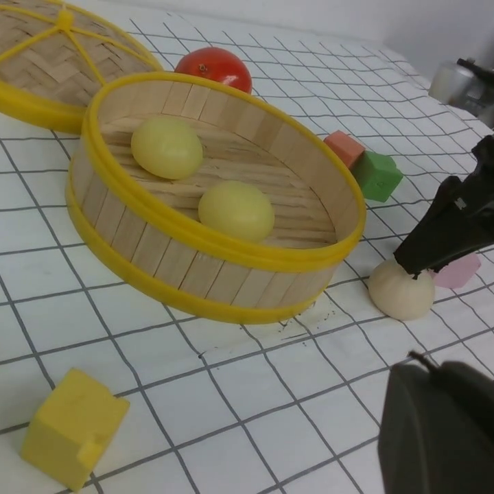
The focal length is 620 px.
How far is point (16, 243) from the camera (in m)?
0.400
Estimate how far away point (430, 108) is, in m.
0.942
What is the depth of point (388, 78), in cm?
97.5
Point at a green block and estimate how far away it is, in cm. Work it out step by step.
Position in the image: (375, 172)
Edges: (357, 162), (393, 189)
Size in pixels = sqrt((393 - 357)^2 + (189 - 162)^2) = 45 px
Actual size ≈ 4.5 cm
Depth = focal length * actual size / size in pixels = 620 * 4.5 / 45 = 62.0 cm
